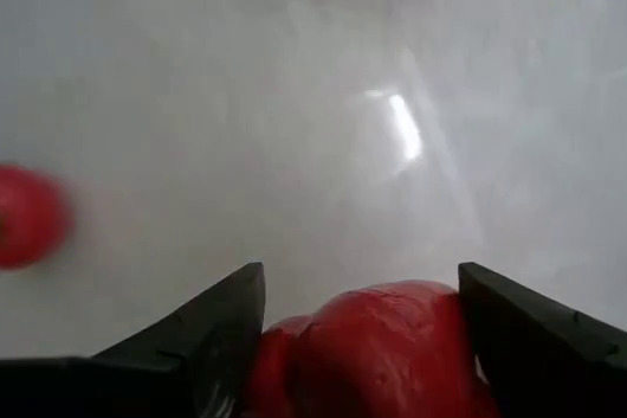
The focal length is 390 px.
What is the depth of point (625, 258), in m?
0.279
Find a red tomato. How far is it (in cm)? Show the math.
Pixel: (6, 220)
Endpoints: (5, 165), (5, 268)
Span in the image = 268 - 165 = 103 px
True span ≈ 6.7 cm
Depth = focal length × true span / span in the image = 390 × 6.7 / 103 = 25.4 cm
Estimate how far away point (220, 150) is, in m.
0.279
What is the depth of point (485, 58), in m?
0.270
